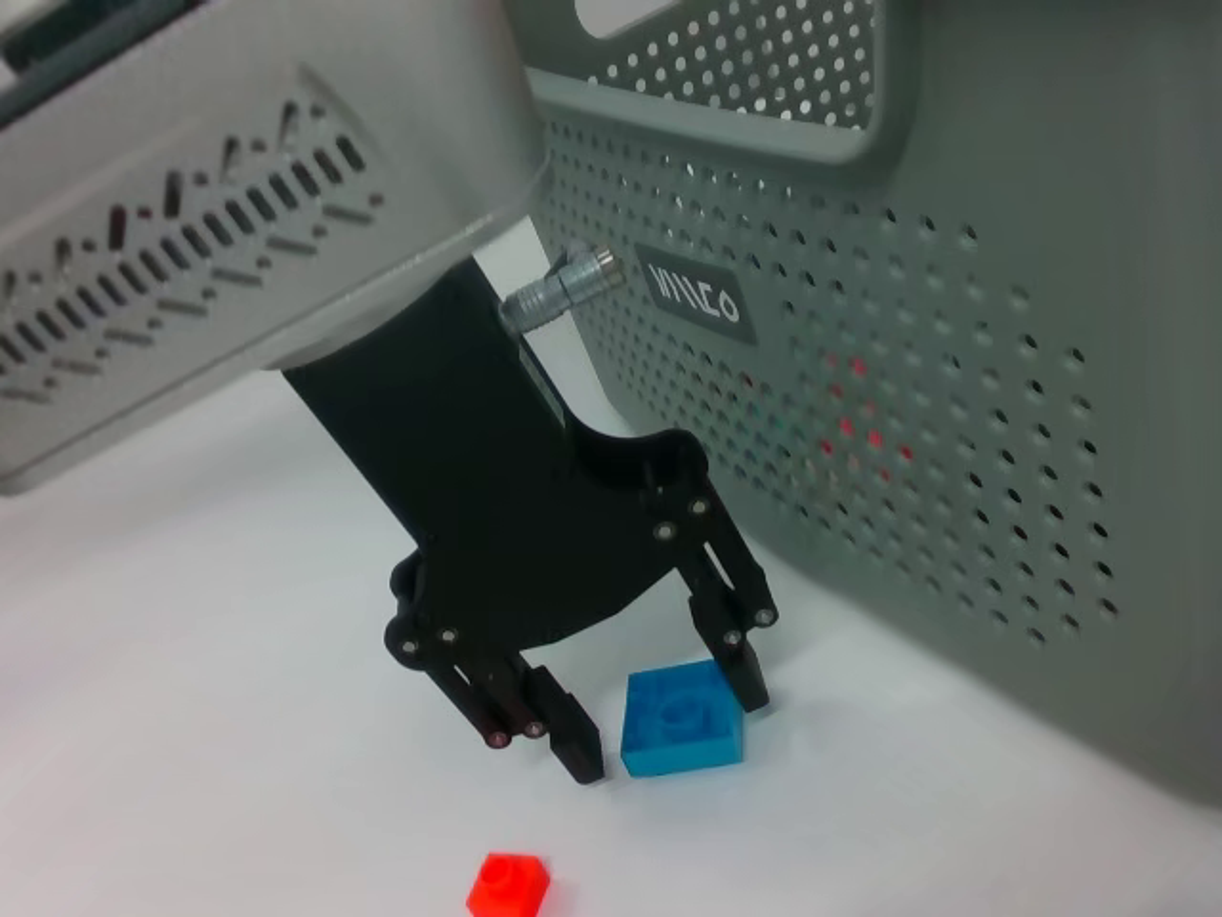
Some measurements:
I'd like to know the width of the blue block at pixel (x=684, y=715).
3.3 centimeters
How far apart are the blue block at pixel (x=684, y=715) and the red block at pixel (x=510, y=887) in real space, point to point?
6.4 centimeters
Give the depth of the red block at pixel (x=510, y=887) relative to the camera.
29.4 centimeters
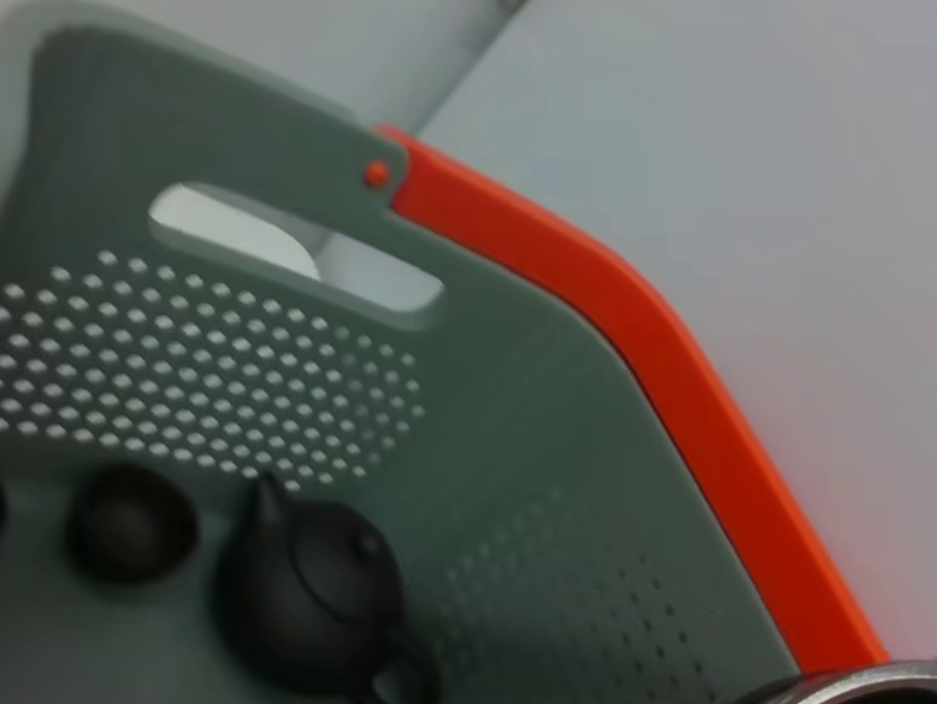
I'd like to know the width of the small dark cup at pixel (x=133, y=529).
4.7 centimeters
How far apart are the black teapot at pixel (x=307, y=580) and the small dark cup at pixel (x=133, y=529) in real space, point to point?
6.4 centimeters
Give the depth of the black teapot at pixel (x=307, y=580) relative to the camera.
36.9 centimeters
